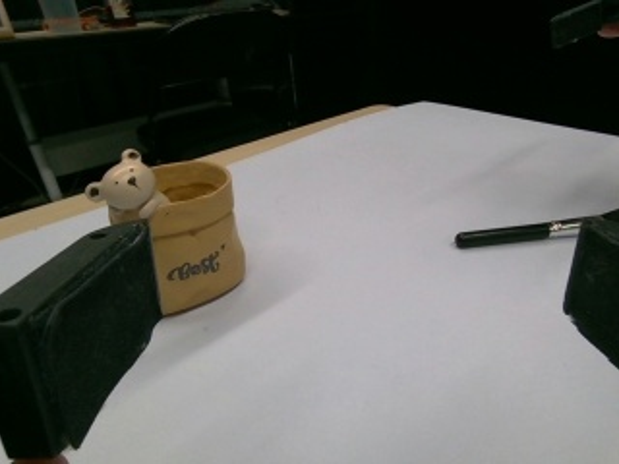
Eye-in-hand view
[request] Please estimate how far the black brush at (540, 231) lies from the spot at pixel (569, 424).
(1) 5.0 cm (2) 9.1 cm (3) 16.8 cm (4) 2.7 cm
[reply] 3
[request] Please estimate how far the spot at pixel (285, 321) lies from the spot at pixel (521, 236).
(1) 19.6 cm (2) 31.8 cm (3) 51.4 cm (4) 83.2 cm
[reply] 1
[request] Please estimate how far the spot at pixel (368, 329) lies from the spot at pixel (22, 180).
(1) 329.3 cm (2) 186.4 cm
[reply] 2
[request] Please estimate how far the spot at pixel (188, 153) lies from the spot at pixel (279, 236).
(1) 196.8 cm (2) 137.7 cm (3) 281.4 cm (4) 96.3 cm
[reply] 4
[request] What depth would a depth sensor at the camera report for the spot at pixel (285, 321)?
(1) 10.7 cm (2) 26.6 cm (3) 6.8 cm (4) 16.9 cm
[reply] 2
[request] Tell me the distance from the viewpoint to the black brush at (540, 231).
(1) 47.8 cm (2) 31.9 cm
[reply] 2
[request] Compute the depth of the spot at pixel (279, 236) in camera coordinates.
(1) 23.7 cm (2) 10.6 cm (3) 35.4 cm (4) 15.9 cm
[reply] 3
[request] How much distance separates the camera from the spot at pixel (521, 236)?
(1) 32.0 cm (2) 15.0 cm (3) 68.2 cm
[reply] 1
